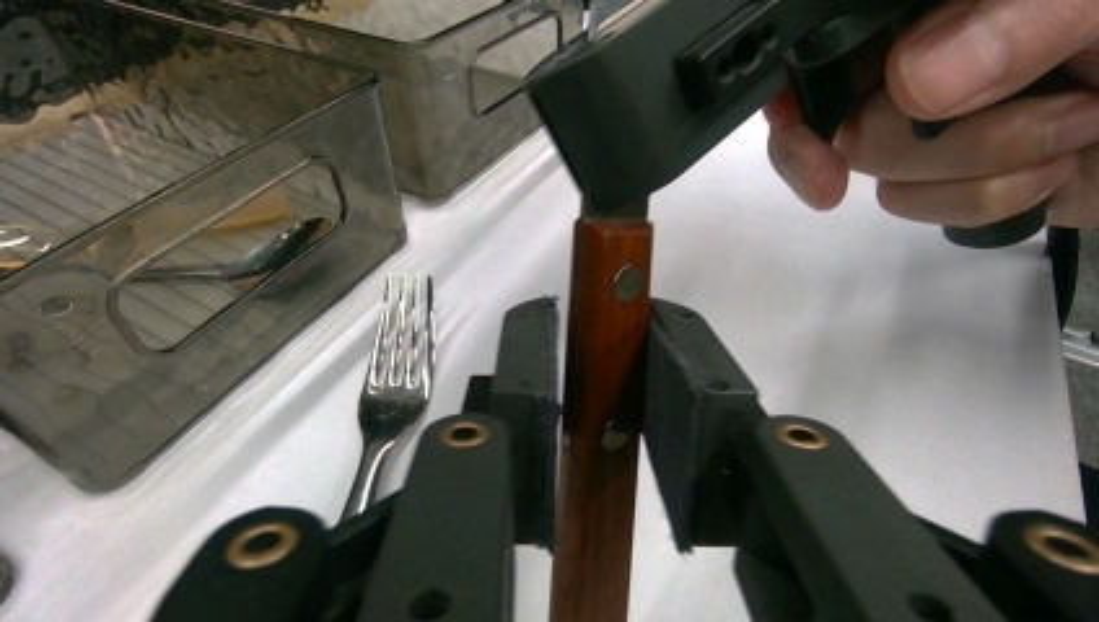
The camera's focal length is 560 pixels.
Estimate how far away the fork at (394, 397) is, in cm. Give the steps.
Actual size ~ 2.4 cm
Endpoints: (364, 391), (427, 405)
Size in the image = sqrt((427 - 364)**2 + (405 - 391)**2) = 65 px
Distance from the camera = focal length * actual size / size in the image = 560 * 2.4 / 65 = 20.7 cm
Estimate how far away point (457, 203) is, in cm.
28.5
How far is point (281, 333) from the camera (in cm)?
21.0
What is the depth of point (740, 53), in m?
0.091
